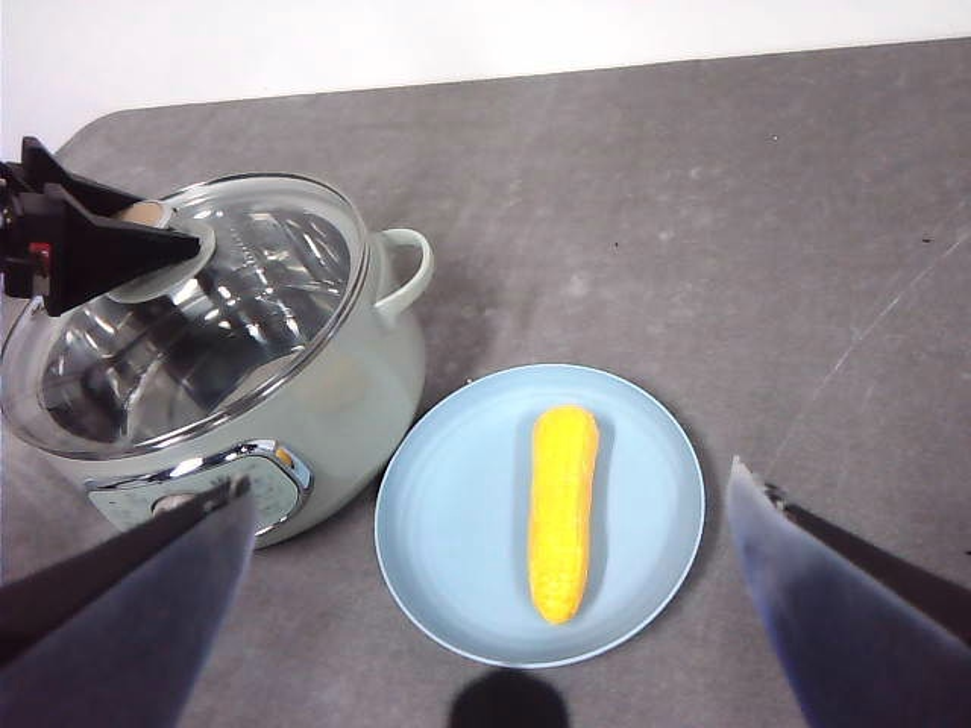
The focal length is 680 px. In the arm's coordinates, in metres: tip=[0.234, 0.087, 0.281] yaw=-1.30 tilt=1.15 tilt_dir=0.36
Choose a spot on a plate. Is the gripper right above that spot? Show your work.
Plate: pixel (457, 516)
Spot straight below the gripper: below the picture
Error right in the picture ~ -0.075 m
Error up in the picture ~ 0.159 m
Picture right, in the arm's axes = (cos(yaw), sin(yaw)) = (cos(-1.30), sin(-1.30)) = (0.267, -0.964)
Picture up, in the arm's axes = (-sin(yaw), cos(yaw)) = (0.964, 0.267)
Move = error right * picture right + error up * picture up = -0.075 * (0.267, -0.964) + 0.159 * (0.964, 0.267) = (0.133, 0.115) m
Target = tip + move = (0.234, 0.087) + (0.133, 0.115) = (0.367, 0.202) m
Length of the move = sqrt(0.133**2 + 0.115**2) = 0.176 m
Lined up (within 0.02 m)? 0.176 >= 0.02, so no
